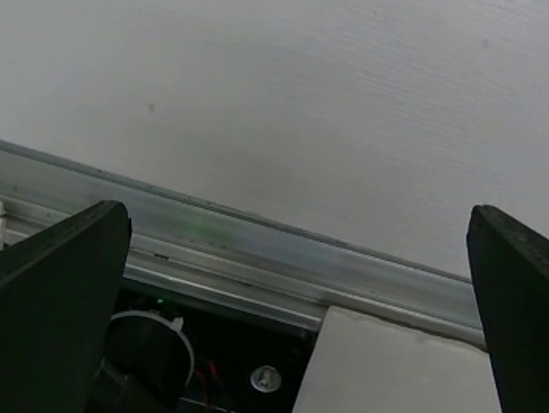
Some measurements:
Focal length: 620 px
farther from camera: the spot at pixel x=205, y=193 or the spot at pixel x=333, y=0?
The spot at pixel x=205, y=193
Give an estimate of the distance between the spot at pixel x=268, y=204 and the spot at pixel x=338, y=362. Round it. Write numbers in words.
Eleven centimetres
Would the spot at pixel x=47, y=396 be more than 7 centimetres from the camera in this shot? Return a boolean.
True
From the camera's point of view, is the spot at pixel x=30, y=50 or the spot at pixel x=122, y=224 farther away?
The spot at pixel x=30, y=50
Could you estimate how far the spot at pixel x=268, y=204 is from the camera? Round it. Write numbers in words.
Thirty-six centimetres
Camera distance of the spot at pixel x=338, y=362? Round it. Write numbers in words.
Thirty-nine centimetres
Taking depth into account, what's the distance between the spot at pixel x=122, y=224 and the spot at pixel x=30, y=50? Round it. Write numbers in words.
Twenty-three centimetres
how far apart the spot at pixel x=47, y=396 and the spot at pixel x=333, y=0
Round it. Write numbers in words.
Twenty-five centimetres
